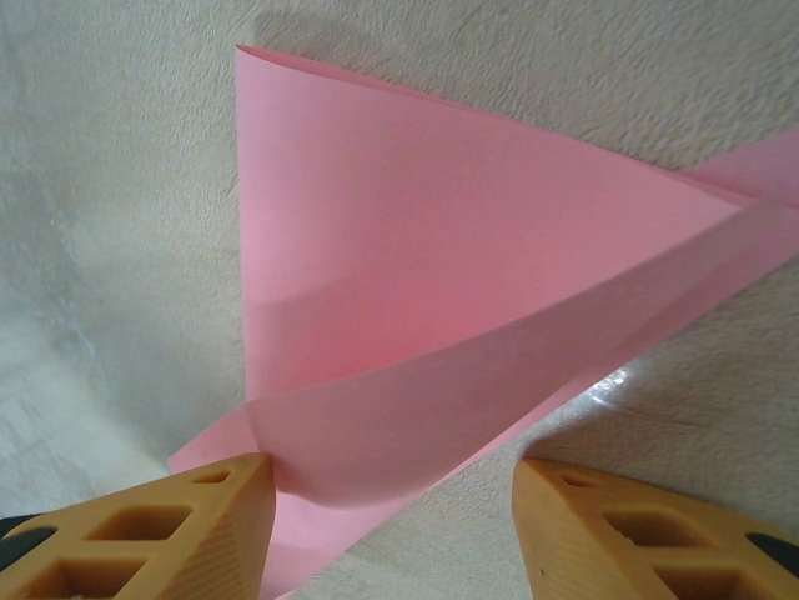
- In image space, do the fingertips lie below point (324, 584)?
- No.
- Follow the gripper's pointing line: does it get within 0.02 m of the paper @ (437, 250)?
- No.
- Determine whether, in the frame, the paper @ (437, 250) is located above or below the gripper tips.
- Above.
